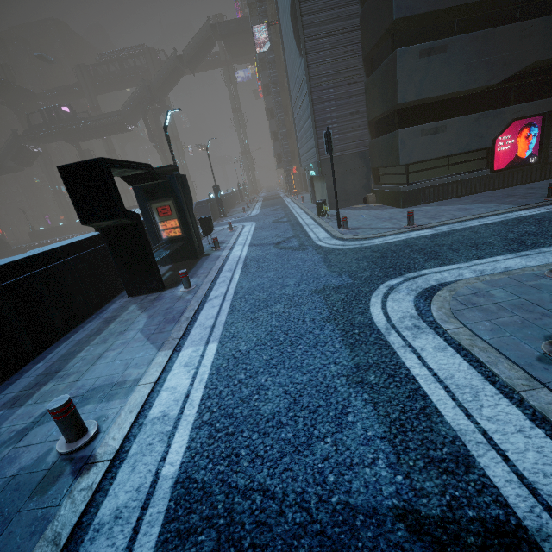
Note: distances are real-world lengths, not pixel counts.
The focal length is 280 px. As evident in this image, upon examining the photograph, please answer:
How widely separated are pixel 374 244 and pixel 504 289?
4.37m

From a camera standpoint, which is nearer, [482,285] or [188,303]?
[482,285]

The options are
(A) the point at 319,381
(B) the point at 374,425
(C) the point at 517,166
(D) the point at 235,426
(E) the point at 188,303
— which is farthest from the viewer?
(C) the point at 517,166

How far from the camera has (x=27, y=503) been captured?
110 inches

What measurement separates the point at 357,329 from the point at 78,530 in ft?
13.1

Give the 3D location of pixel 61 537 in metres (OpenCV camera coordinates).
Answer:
(-1.87, 2.29, 2.41)

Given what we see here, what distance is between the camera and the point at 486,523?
1.97 meters

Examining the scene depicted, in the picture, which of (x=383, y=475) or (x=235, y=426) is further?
(x=235, y=426)

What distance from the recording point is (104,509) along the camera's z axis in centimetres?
262

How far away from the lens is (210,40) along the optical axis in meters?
46.5

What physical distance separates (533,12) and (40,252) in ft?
69.0

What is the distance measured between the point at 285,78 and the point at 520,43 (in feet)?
107

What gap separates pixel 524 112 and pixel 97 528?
18592 millimetres

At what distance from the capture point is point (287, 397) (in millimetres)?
3467

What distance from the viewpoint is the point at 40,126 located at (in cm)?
4806

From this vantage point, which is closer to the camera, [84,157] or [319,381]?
[319,381]

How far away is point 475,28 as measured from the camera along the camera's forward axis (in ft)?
40.3

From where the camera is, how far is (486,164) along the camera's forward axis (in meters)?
13.2

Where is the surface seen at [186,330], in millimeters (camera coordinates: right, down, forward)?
(-1865, 1144, 5766)

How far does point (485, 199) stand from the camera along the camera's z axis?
38.5 ft

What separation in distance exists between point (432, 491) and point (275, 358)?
244 centimetres

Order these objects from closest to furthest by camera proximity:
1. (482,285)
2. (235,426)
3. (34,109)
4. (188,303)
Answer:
(235,426), (482,285), (188,303), (34,109)

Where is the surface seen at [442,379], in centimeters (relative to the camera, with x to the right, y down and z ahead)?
(197, 122, 327)
